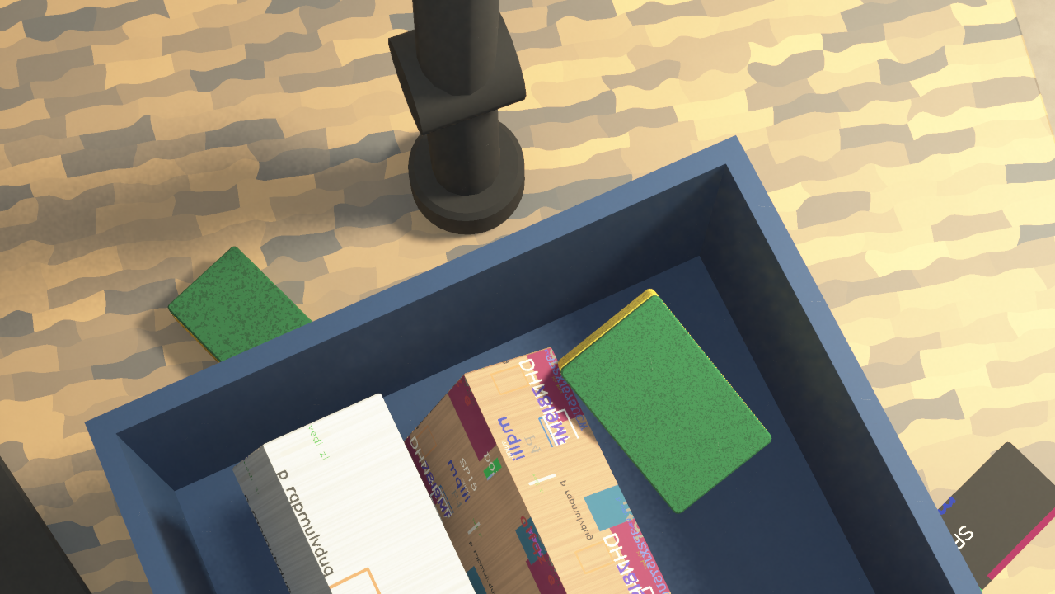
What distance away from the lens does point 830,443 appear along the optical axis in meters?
1.057

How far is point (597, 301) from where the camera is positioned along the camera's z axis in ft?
3.820

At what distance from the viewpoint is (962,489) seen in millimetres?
1129

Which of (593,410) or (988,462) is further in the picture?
(988,462)

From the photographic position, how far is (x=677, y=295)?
1.165 meters

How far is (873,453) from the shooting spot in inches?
38.49

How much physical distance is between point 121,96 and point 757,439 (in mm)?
510

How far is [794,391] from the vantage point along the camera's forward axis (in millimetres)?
1085

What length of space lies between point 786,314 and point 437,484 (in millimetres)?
226

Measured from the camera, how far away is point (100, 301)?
3.833 ft

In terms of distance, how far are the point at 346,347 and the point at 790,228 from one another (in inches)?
13.17

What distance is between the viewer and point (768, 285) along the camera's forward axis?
1.039 metres

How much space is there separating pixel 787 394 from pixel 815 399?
0.060 meters

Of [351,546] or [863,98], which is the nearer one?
[351,546]

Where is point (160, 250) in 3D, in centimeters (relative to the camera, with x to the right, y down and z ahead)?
(-24.4, -3.1, 117.9)

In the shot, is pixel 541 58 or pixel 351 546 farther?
pixel 541 58

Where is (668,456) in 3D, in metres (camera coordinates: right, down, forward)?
(0.078, 0.089, 0.989)
